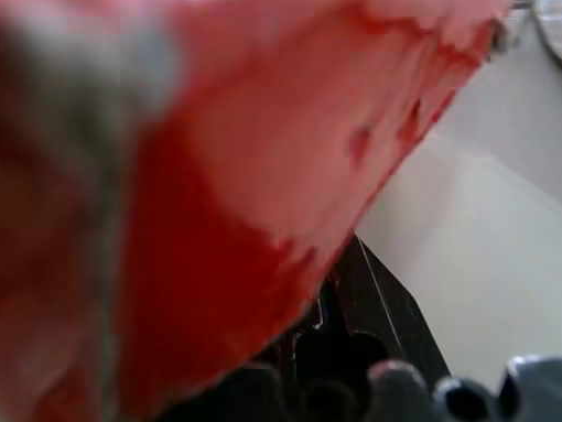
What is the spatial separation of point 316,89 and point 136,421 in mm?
54

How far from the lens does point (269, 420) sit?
0.174 feet

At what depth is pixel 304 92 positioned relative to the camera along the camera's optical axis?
59 millimetres

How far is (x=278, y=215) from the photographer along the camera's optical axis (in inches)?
2.54

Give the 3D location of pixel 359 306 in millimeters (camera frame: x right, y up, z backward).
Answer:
(12, -15, -68)

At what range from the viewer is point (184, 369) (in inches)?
2.41

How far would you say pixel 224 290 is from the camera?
61 millimetres

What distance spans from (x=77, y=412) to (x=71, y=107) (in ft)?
0.161

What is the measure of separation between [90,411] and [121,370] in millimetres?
11

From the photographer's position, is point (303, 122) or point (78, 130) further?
point (303, 122)

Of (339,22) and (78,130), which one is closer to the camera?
(78,130)

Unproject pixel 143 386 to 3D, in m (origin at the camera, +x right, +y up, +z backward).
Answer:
(-0.019, -0.025, -0.060)

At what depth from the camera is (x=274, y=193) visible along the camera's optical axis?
6.2 centimetres

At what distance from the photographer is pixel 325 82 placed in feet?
0.202

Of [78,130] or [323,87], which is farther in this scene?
[323,87]

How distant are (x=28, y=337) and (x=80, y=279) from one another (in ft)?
0.079

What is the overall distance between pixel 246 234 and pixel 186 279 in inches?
0.40

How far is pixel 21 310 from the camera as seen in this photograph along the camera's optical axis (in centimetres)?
5.8

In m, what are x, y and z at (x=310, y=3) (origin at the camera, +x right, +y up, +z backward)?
(0.004, 0.026, -0.054)

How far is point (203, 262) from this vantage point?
0.056 meters
